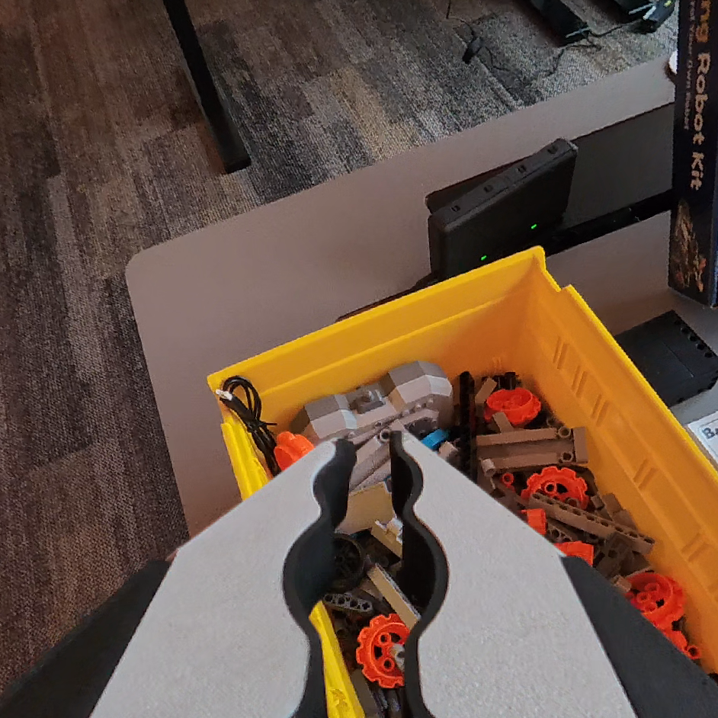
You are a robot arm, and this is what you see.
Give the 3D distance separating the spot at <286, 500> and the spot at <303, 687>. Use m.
0.04
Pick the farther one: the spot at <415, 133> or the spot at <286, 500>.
spot at <415, 133>
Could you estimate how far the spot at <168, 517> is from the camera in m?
1.22
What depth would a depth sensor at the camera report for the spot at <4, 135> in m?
2.18
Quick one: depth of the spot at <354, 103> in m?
1.99
